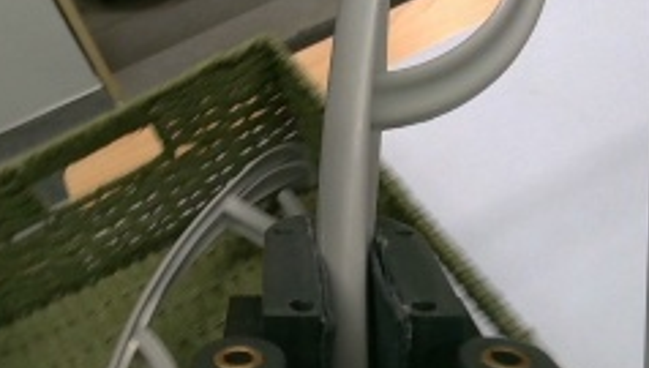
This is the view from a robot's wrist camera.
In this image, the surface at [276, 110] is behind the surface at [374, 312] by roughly 294 millimeters.
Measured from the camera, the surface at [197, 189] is 392 millimeters away.
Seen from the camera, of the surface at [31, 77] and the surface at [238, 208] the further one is the surface at [31, 77].
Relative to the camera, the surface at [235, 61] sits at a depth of 351 millimeters.
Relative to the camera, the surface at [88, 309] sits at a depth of 375 millimeters.
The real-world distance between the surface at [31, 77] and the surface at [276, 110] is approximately 1197 millimeters.
